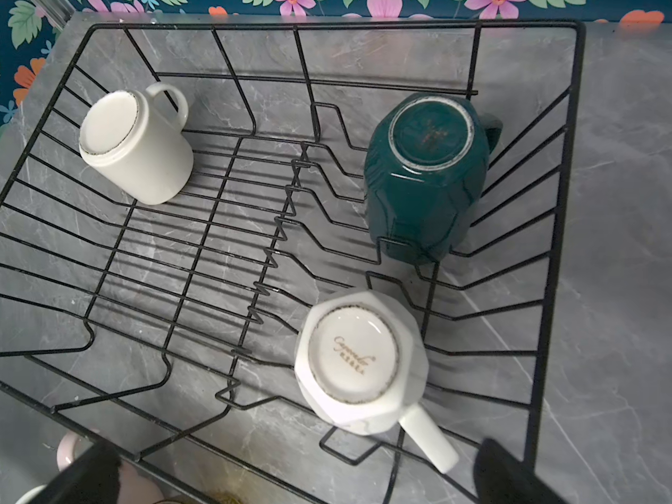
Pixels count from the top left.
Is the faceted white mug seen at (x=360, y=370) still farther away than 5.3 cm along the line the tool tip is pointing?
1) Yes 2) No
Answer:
1
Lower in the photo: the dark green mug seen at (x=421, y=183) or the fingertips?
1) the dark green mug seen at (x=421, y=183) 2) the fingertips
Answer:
2
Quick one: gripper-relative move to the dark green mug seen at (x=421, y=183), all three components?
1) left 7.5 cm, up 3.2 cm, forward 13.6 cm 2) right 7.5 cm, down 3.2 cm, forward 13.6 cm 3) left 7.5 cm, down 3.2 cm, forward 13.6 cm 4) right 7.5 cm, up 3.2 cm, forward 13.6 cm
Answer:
4
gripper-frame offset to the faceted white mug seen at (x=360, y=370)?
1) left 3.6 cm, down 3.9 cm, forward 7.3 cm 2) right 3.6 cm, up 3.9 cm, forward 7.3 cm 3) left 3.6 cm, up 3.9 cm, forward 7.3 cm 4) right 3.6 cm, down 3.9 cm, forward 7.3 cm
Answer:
4
